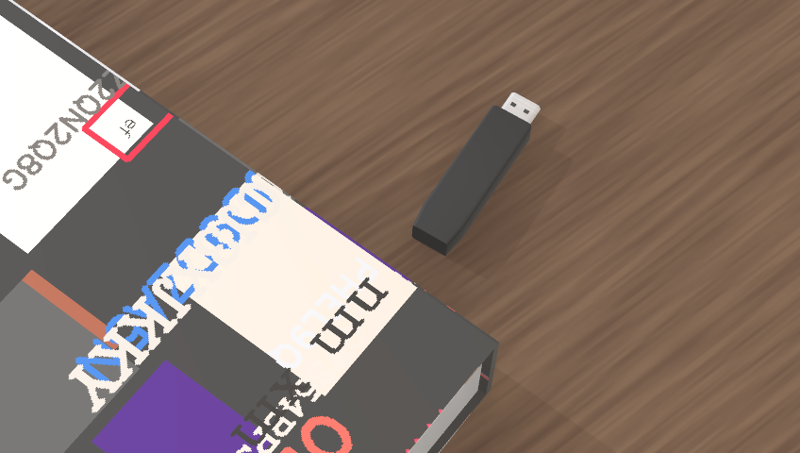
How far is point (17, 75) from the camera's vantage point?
0.466 m

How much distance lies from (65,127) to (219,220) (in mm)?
43

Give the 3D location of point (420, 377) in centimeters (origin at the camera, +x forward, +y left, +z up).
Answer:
(43.4, -0.4, -3.3)

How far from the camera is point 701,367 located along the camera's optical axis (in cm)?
46.7

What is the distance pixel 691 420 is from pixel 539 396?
0.035 meters

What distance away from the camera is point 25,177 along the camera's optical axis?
17.85 inches

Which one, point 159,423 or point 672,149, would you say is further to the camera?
point 672,149

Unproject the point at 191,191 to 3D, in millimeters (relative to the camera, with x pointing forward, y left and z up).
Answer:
(453, 47, 8)

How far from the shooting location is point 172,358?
17.10 inches

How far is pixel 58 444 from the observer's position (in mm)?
424

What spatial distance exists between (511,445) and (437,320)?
3.8 cm

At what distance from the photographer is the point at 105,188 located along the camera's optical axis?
453 millimetres

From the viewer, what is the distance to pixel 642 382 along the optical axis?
465mm

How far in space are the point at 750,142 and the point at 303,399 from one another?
13.8 cm

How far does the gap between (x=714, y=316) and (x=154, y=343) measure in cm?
13.3

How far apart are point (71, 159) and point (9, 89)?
0.079 ft

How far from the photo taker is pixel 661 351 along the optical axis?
0.469m

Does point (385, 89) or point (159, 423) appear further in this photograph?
point (385, 89)

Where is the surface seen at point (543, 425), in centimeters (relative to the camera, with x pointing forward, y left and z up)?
(46.0, -3.3, -4.5)

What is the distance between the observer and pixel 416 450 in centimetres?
44.3
